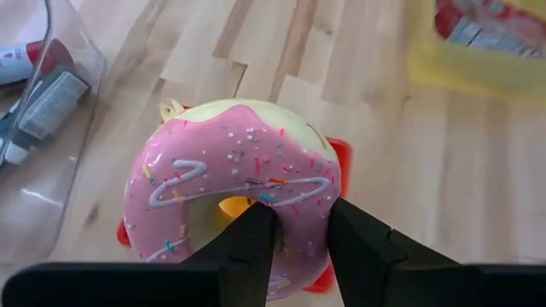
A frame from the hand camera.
> the surface at (524,112) vs the surface at (525,225), which is further away
surface at (524,112)
> What's the depth of the surface at (65,254) in this frame in m? Leave out the unit.
0.234
> Estimate the distance between the camera and the surface at (26,76). Give it in m. Leave out the unit.
0.266
> what's the real distance the surface at (524,112) to the surface at (525,225)
Give it in m. Leave out the unit.
0.126
> Report the depth value at the surface at (49,141). Give it in m. Leave out the unit.
0.269
